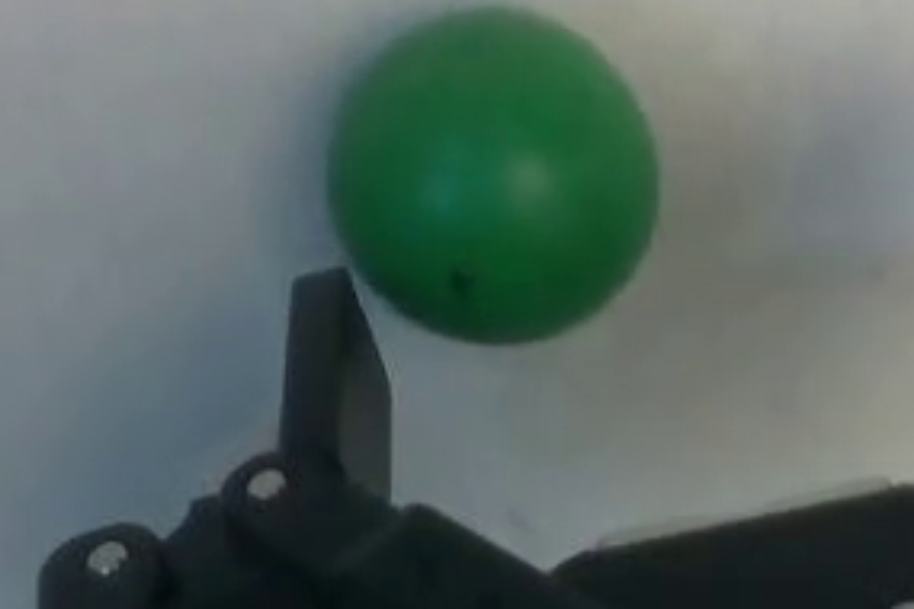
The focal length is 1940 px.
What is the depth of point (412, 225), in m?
0.24
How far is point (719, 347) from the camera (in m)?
0.30
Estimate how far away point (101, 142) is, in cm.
27.7
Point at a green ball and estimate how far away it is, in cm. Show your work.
Location: (495, 155)
Edge pixels: (376, 60), (611, 295)
Size in the image = sqrt((611 - 376)**2 + (295 - 60)**2) = 332 px
Actual size ~ 4.3 cm
Depth = focal length * actual size / size in the image = 1940 * 4.3 / 332 = 25.1 cm
